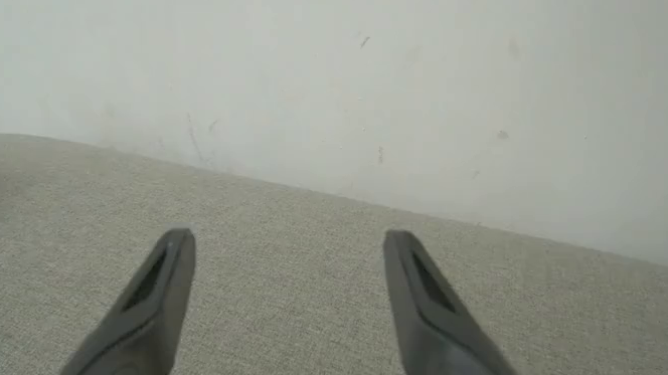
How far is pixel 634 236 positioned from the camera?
52.7 centimetres

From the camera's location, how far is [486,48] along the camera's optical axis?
1.608ft

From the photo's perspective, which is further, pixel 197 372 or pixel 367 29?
pixel 367 29

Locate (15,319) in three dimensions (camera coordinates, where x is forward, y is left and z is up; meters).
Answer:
(0.294, 0.199, -0.082)

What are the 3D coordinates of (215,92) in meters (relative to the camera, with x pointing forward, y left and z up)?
(0.621, 0.152, 0.120)

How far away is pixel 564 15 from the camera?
456mm

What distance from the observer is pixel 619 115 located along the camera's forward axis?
0.48 meters

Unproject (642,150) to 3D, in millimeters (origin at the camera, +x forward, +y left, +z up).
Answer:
(486, -284, 35)

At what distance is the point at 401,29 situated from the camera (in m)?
0.51

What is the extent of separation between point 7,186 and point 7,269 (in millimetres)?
156

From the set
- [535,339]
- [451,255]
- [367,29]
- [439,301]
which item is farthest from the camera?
[367,29]

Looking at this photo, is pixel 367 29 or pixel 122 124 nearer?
pixel 367 29

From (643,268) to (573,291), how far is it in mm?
81

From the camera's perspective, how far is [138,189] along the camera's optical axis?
0.46 metres

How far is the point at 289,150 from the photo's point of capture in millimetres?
623

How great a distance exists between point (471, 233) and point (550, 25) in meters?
0.20

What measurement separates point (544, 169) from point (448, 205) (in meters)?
0.11

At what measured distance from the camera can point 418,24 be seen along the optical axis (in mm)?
501

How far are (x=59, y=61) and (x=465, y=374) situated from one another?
77.0cm

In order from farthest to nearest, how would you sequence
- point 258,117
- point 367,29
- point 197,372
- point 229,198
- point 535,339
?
point 258,117 > point 367,29 > point 229,198 > point 535,339 > point 197,372

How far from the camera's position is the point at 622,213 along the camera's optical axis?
1.703 feet

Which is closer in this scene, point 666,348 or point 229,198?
point 666,348

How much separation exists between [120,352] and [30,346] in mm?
254
